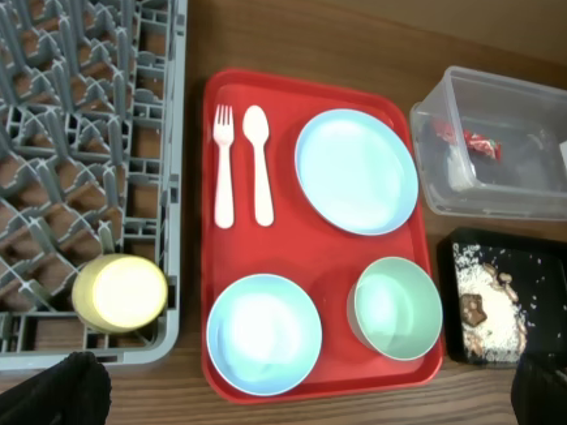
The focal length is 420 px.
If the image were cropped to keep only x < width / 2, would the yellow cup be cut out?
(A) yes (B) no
B

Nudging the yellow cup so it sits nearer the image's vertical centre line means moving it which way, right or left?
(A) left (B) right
B

